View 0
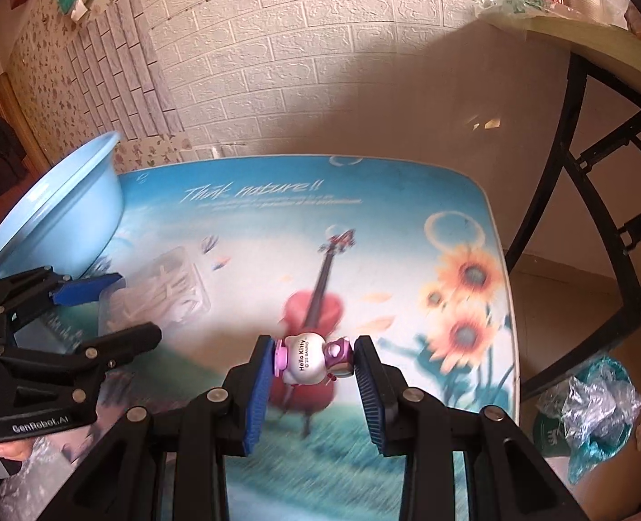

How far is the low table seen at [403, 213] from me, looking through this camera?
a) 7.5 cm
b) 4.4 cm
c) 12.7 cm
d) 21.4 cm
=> d
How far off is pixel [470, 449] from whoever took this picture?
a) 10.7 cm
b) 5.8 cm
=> b
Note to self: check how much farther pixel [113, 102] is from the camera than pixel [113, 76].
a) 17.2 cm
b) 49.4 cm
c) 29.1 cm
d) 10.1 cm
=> d
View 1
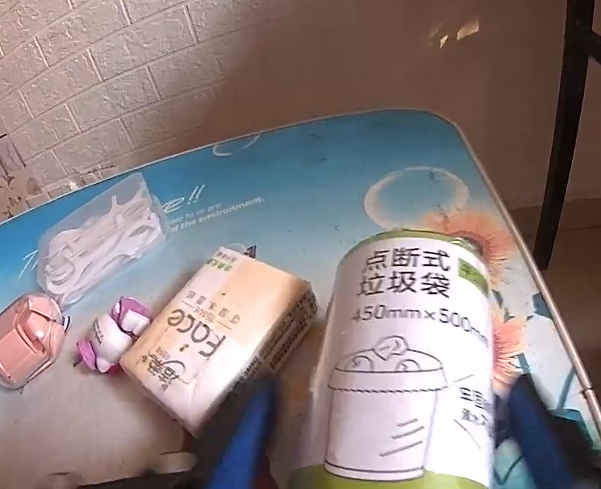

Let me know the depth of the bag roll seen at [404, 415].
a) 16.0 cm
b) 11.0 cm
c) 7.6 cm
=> c
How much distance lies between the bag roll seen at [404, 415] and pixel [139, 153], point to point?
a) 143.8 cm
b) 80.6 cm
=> b
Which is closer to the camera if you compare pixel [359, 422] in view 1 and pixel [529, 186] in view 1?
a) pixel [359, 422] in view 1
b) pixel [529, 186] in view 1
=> a
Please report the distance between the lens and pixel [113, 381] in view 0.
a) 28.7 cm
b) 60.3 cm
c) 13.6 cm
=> c
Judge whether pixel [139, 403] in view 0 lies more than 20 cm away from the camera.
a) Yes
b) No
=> b
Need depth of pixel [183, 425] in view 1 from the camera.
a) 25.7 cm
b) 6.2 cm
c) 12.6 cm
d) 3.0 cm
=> c
